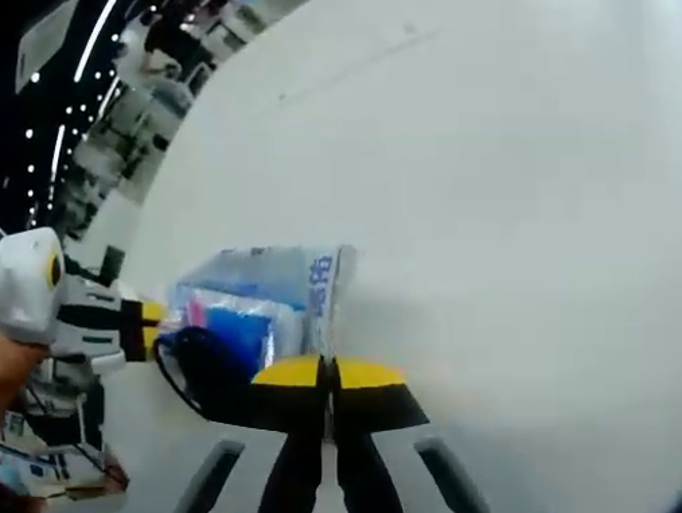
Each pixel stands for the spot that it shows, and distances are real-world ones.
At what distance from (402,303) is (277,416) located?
0.340ft

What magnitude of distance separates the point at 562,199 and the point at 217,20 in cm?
370.3

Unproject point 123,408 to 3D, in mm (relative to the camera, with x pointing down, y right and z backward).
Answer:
(264, -349, -318)

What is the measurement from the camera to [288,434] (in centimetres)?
6.6

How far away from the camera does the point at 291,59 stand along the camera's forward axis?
1.359 feet

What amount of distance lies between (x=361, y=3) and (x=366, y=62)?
26.6 centimetres

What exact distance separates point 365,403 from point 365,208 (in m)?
0.142

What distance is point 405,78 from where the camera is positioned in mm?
226

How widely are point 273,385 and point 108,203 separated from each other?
2.137 m

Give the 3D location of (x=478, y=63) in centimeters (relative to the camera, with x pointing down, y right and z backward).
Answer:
(-16.1, 12.2, -18.4)

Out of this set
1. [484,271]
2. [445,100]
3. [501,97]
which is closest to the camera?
[484,271]

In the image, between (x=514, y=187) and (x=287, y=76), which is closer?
(x=514, y=187)

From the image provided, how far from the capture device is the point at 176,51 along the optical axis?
1.960 metres

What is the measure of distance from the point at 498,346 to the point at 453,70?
0.720 feet

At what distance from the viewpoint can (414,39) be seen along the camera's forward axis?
243 millimetres

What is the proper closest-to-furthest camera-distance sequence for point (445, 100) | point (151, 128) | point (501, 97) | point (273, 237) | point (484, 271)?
1. point (484, 271)
2. point (501, 97)
3. point (445, 100)
4. point (273, 237)
5. point (151, 128)

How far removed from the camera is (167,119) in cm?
359.9

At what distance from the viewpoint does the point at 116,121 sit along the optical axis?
3.492 meters

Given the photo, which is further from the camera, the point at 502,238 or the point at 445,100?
the point at 445,100

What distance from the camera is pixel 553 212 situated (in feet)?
0.406

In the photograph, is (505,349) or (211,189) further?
(211,189)

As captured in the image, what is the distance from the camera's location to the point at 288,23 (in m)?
0.581

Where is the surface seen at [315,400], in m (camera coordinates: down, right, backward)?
(0.045, -0.007, -0.082)
